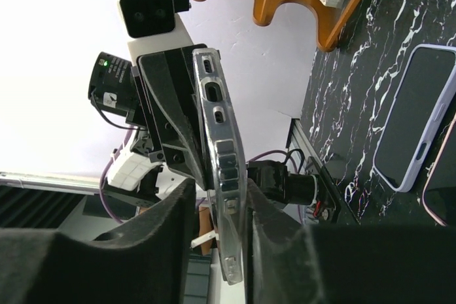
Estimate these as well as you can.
What lateral correction lines the TCP up with the phone located at (438,65)? Use centimeters. Just the number. Use signs: + is right. 20.7
Would the phone located at (438,65) remain out ahead of the end effector after it moves 19 centimeters forward? (yes/no) No.
